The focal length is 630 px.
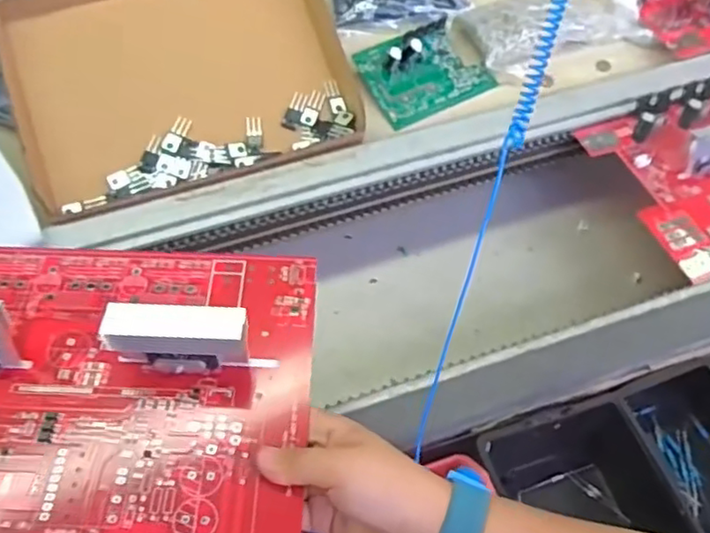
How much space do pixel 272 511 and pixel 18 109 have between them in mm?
492

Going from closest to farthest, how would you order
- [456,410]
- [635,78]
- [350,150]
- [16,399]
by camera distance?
1. [16,399]
2. [456,410]
3. [350,150]
4. [635,78]

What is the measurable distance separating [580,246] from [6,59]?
62.4 cm

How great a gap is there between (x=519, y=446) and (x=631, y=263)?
29.9 cm

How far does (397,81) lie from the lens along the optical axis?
70.1 cm

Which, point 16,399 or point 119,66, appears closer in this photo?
point 16,399

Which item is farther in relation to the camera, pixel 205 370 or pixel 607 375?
pixel 607 375

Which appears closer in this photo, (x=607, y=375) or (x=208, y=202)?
(x=607, y=375)

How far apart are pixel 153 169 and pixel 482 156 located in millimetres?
331

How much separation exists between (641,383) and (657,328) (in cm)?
5.3

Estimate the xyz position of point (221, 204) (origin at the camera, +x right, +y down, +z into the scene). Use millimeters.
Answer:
(-126, -58, 601)

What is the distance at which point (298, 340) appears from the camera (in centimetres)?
39.3

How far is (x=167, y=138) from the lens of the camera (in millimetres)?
633

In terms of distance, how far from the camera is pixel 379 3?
2.476 feet

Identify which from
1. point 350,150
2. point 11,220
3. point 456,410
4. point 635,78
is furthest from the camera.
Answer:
point 635,78

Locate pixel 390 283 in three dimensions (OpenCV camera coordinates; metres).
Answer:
(0.038, 0.020, 0.697)

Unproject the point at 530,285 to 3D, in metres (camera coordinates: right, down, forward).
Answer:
(0.189, 0.022, 0.692)

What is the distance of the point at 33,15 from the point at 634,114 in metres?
0.616

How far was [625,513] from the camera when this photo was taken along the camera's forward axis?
484mm

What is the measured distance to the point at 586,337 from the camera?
20.29 inches

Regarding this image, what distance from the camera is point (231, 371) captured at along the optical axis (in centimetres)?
37.5

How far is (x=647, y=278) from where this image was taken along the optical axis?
0.695m

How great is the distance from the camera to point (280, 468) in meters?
0.331
